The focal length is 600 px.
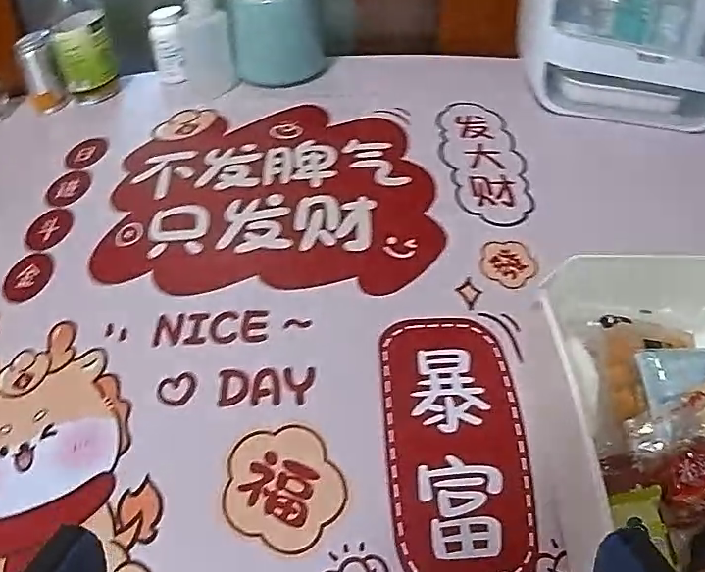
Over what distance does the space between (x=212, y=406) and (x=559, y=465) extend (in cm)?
23.9

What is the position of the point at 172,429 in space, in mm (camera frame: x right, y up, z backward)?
(-126, -98, -399)

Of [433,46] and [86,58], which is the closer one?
[86,58]

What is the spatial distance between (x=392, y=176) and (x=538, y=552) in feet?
1.24

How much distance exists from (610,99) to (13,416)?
69.1cm

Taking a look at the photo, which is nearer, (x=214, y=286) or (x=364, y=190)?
(x=214, y=286)

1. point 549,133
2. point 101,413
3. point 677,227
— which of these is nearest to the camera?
point 101,413

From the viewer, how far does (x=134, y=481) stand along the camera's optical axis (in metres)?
0.37

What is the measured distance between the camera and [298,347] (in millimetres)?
446

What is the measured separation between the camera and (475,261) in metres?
0.51

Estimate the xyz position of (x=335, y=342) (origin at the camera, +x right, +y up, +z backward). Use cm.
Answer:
(-1.2, -4.2, -44.9)

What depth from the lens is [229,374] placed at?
1.412 ft

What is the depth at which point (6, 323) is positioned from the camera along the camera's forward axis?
47.4 cm

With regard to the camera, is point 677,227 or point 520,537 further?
point 677,227

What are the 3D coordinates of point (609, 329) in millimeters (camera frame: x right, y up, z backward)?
(177, -26, -389)

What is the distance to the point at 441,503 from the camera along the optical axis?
0.36m

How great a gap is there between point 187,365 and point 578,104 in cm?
52.6

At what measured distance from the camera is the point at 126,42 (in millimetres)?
782

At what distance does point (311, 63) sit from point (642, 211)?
0.43 meters

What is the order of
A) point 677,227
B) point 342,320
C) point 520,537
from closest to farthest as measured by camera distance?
point 520,537
point 342,320
point 677,227

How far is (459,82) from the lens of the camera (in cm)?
72.4

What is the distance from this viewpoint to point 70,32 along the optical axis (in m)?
0.66

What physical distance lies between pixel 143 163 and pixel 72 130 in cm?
15.8
